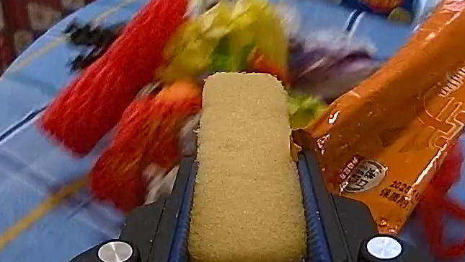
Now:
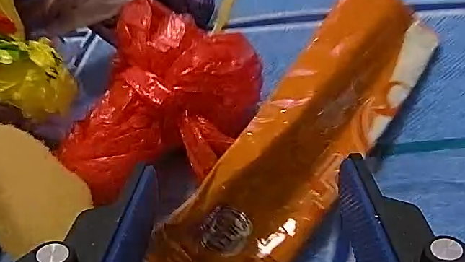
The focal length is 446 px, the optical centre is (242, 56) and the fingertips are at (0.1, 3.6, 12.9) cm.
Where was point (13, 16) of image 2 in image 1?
[285, 74]
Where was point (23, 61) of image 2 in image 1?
[305, 115]
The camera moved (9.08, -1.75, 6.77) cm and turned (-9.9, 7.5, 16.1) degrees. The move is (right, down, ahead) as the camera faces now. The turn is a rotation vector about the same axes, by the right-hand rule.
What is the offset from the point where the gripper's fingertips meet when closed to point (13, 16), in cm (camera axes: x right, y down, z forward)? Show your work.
Same point in image 1: (285, 74)
Lens distortion: too large to triangulate
Depth by eye ≈ 17.9 cm
Right of the camera ≈ -10.2 cm
Down from the camera ≈ -1.8 cm
Offset = (right, down, depth) - fingertips = (-10.2, -1.8, 17.9) - (0.1, 3.6, 12.9) = (-10.3, -5.4, 5.0) cm
Between the fingers? no
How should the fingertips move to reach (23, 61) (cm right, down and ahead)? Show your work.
Same point in image 1: (305, 115)
Lens distortion: too large to triangulate
Depth by eye ≈ 16.2 cm
Right of the camera ≈ -8.7 cm
Down from the camera ≈ 0.2 cm
Offset = (right, down, depth) - fingertips = (-8.7, 0.2, 16.2) - (0.1, 3.6, 12.9) = (-8.8, -3.4, 3.3) cm
Between the fingers? no
